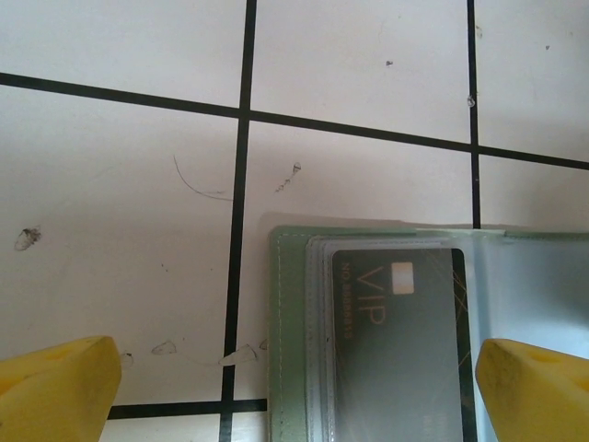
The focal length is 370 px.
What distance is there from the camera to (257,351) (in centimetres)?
12.3

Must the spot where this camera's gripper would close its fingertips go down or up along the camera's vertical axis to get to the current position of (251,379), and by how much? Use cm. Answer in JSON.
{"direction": "down", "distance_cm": 1.8}

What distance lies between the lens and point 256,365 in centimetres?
12.2

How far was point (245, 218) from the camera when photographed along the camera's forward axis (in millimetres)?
127

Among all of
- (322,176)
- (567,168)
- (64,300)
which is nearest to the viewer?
(64,300)

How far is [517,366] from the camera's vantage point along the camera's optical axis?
0.259 feet

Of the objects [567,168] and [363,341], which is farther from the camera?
[567,168]

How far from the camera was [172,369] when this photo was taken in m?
0.115

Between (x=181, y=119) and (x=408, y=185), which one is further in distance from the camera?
(x=408, y=185)

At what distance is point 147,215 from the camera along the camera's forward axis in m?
0.118

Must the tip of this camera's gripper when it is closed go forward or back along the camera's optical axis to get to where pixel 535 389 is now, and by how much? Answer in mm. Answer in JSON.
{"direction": "back", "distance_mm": 20}

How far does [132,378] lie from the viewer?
11.2cm

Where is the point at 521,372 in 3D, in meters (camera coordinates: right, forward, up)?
(0.049, 0.078, -0.032)

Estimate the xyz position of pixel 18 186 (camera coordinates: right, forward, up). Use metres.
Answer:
(-0.083, 0.110, 0.011)

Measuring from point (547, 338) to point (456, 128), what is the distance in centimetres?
9.6

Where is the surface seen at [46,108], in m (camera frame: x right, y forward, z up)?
(-0.078, 0.114, 0.036)

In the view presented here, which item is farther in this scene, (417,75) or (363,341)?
(417,75)

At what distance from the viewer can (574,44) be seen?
180 mm

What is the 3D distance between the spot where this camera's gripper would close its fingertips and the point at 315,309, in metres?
0.030

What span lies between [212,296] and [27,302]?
0.177ft

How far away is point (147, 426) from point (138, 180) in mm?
77

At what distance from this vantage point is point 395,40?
0.499 ft

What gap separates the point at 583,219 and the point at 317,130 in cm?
13.5

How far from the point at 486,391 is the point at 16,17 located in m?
0.176

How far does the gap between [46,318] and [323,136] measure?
0.109m

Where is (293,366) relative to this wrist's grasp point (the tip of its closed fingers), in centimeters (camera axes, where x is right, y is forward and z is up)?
(-0.1, 2.8, -1.4)

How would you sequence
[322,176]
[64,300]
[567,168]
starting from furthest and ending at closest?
[567,168] > [322,176] > [64,300]
